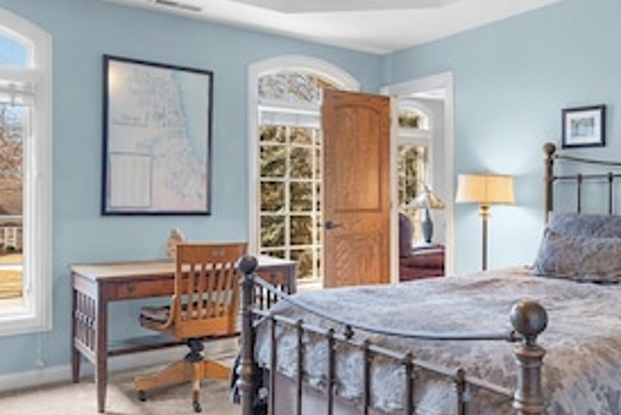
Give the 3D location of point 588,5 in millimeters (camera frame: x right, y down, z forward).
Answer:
(1876, -1351, 4243)

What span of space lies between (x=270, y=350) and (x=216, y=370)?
1.48 metres

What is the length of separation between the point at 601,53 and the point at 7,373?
438 cm

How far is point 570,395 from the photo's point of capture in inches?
65.5

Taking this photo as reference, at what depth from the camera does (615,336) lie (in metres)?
2.02

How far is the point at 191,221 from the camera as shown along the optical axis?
5128mm

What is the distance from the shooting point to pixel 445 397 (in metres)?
1.90

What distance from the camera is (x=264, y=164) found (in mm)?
5902

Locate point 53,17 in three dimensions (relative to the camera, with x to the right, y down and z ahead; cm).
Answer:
(-166, -125, 460)

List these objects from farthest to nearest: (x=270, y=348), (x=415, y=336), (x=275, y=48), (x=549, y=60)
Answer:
1. (x=275, y=48)
2. (x=549, y=60)
3. (x=270, y=348)
4. (x=415, y=336)

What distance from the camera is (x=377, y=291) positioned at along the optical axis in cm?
311

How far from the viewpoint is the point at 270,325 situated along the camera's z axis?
2.83 m

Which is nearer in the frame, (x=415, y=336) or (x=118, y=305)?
(x=415, y=336)

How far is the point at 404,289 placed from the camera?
3178 millimetres

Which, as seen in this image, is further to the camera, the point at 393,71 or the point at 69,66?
the point at 393,71

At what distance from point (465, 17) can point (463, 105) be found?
0.72 m

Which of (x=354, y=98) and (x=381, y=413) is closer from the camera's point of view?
(x=381, y=413)

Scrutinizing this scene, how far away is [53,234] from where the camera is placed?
459 centimetres

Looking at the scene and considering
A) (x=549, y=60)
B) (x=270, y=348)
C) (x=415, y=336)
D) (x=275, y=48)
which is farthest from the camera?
(x=275, y=48)

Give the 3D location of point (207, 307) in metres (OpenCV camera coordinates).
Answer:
(-0.60, 0.61, 4.02)

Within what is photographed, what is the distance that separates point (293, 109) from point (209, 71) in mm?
1024

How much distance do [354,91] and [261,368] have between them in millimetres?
3428

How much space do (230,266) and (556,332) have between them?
2342 mm
